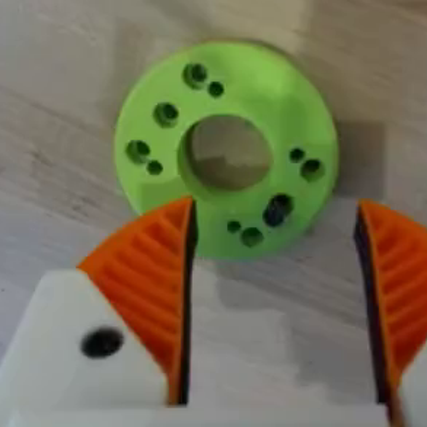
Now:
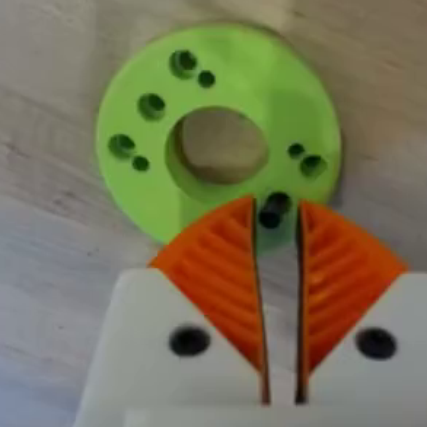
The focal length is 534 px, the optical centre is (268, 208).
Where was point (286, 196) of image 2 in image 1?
[288, 198]
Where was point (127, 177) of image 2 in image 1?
[141, 181]
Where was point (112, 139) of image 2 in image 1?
[130, 144]
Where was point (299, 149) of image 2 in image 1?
[299, 153]
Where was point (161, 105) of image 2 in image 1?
[174, 113]
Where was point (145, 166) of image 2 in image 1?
[158, 171]
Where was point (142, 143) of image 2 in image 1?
[156, 149]
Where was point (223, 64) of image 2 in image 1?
[231, 76]
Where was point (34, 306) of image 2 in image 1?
hidden
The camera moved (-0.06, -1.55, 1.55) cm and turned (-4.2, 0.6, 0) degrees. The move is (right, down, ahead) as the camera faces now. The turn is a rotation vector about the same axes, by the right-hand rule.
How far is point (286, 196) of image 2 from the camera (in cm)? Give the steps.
Match in image 1: (288, 198)
Lens distortion: small
Without the rotation = (288, 198) rotated by (4.2, -0.6, 0) degrees = (282, 159)
Disparity in y = 159 - 196 = -37 px
Pixels from centre = 159 - 208 = -49 px
Depth = (focal length × move down - pixels from centre × move ahead) / disparity = (534 × (-1.55) - (-49) × 1.55) / (-37) = (-827.7 - (-75.95)) / (-37) = -751.75 / (-37) = 20.3 cm
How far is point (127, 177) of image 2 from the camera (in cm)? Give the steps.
Match in image 1: (141, 181)
Lens distortion: small
Without the rotation = (141, 181) rotated by (4.2, -0.6, 0) degrees = (134, 141)
Disparity in y = 141 - 177 = -36 px
Pixels from centre = 141 - 208 = -67 px
Depth = (focal length × move down - pixels from centre × move ahead) / disparity = (534 × (-1.55) - (-67) × 1.55) / (-36) = (-827.7 - (-103.85)) / (-36) = -723.85 / (-36) = 20.1 cm
